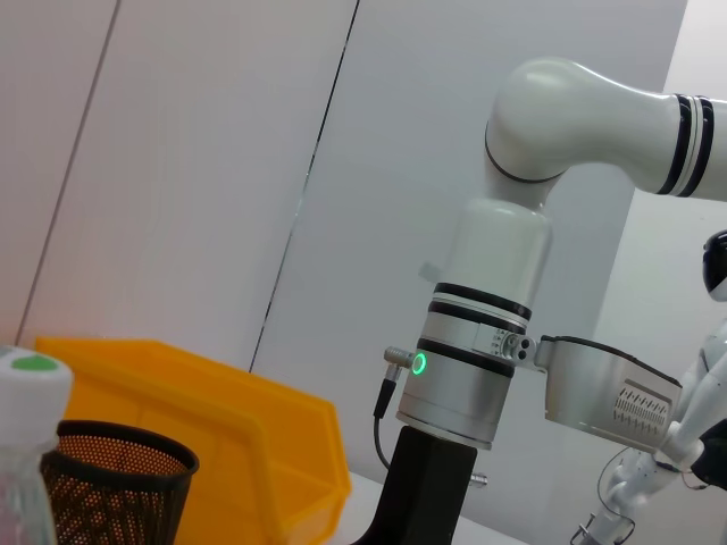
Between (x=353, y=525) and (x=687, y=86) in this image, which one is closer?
(x=353, y=525)

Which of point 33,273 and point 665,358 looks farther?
point 665,358

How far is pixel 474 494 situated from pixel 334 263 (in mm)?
330

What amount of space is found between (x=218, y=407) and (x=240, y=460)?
0.119 feet

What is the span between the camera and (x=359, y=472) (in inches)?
33.84

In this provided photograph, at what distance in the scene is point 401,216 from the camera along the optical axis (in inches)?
34.58

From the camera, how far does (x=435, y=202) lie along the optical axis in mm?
867

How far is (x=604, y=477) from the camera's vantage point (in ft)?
6.672

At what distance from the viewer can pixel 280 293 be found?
36.20 inches

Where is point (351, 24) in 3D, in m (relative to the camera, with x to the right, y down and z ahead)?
(-0.006, -0.334, 0.924)

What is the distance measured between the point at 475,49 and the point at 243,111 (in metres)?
0.320

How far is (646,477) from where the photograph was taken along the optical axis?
1741 mm

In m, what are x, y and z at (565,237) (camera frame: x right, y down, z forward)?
(0.247, -0.045, 0.819)

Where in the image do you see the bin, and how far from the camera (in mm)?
[228,432], 442 mm

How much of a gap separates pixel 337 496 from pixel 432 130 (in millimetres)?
508

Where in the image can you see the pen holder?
(115, 478)

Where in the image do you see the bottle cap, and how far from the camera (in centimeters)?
(31,376), 16.0 centimeters

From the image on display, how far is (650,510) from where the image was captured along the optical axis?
2.050 meters

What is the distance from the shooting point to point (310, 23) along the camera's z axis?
83.0cm

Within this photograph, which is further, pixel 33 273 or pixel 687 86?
pixel 687 86
